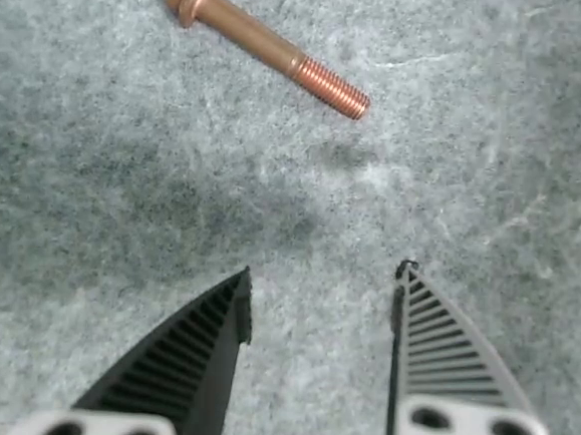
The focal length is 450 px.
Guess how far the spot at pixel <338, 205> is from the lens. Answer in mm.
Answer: 157 millimeters
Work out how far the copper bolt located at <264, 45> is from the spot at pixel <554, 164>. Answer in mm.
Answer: 116 millimeters
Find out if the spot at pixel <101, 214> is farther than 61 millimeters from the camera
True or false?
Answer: True
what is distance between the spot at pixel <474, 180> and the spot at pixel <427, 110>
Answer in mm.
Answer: 31 millimeters
